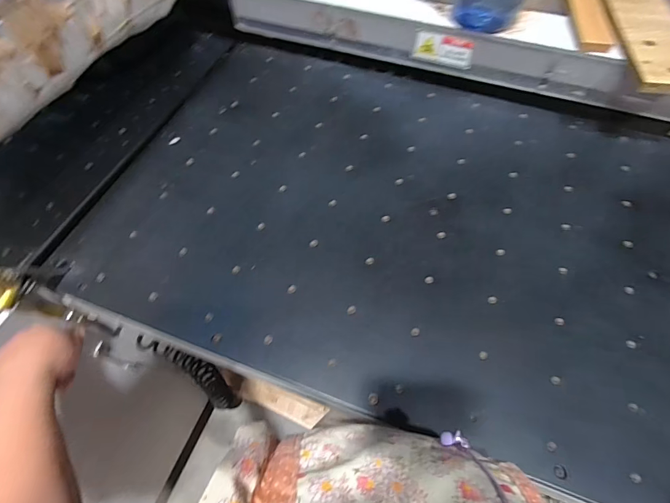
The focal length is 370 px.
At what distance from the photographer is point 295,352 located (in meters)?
0.443

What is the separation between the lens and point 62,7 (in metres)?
0.411

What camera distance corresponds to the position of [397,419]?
40.4cm

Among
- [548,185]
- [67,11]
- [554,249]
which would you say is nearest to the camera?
[67,11]

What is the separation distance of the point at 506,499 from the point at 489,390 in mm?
202

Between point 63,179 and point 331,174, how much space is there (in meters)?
0.414

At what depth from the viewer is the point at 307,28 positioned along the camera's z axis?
0.672m

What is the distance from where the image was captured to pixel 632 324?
458 millimetres

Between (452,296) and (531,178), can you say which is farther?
(531,178)

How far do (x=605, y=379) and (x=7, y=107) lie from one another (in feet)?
2.374

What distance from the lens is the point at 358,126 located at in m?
0.633

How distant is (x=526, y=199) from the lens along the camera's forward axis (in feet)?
1.832

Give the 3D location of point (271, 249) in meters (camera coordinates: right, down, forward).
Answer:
(-0.087, -0.002, 0.509)

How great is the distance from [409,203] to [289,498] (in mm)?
417

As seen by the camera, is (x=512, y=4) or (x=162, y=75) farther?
(x=162, y=75)

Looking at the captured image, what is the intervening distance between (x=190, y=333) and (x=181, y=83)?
503mm

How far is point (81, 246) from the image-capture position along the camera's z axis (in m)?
0.517

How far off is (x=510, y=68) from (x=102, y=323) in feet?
2.623

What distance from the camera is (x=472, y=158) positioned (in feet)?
1.945

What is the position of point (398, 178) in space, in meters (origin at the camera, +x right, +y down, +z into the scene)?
(0.097, -0.114, 0.572)

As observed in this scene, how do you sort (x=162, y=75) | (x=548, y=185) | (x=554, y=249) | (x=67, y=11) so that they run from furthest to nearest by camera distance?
(x=162, y=75) → (x=548, y=185) → (x=554, y=249) → (x=67, y=11)

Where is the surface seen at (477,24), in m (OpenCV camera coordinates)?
(0.223, -0.355, 0.580)

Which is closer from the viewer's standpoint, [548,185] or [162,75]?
[548,185]
